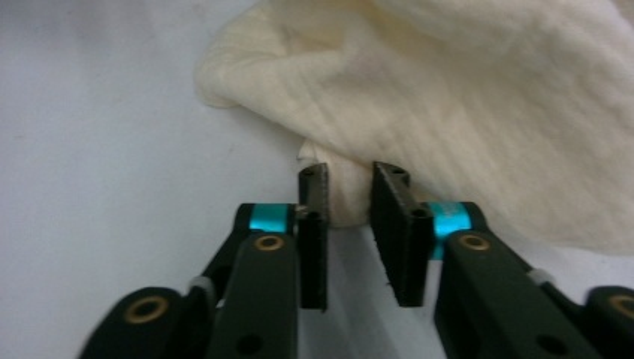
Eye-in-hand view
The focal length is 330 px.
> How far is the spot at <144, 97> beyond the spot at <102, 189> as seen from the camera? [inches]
Approx. 0.8 in.
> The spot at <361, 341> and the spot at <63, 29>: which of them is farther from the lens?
The spot at <63, 29>.
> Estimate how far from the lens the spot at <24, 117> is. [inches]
Approx. 5.7 in.
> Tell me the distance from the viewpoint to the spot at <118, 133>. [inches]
Approx. 5.4 in.
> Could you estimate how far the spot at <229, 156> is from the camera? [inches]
Approx. 5.0 in.
